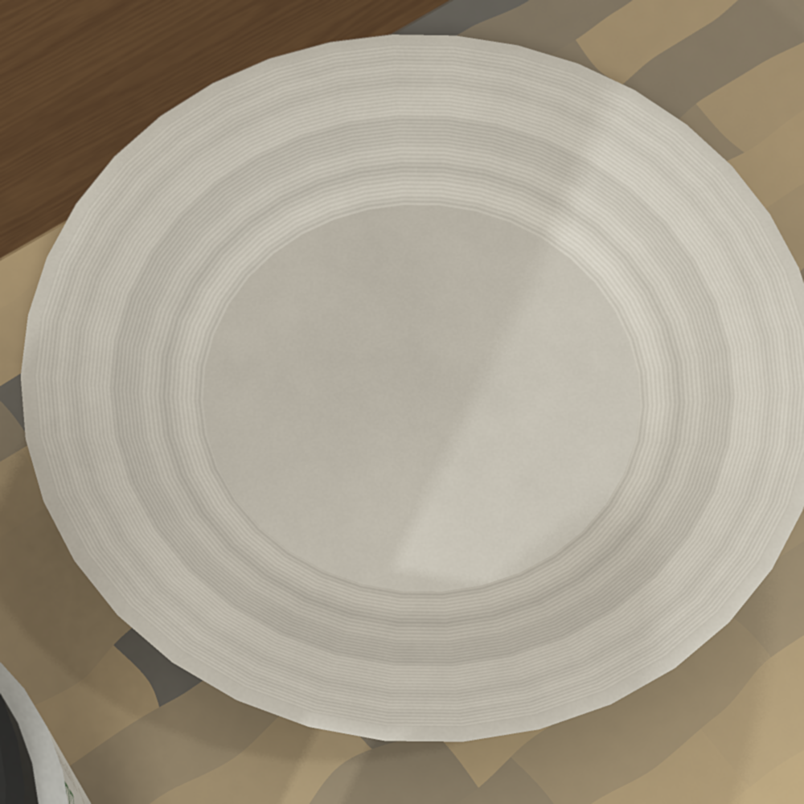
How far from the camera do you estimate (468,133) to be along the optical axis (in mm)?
433

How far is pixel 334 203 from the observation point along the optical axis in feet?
1.412

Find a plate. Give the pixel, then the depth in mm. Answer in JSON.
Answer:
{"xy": [420, 387], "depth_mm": 409}

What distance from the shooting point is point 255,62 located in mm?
1627

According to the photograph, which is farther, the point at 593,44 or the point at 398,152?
the point at 593,44

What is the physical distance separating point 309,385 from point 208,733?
8.6 cm

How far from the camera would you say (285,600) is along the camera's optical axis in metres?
0.378

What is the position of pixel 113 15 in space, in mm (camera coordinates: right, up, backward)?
(-277, 371, -1650)

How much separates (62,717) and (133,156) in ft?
0.444

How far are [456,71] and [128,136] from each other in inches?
47.01

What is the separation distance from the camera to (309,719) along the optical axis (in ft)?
1.158

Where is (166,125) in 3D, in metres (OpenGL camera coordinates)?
(-0.058, 0.068, -0.420)

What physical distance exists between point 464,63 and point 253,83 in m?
0.053

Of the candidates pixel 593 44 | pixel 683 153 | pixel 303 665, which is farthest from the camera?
pixel 593 44

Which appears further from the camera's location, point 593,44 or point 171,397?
point 593,44

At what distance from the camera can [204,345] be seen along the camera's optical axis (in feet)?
1.352

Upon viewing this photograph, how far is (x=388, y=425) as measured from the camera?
1.325ft

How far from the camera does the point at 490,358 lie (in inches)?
16.25
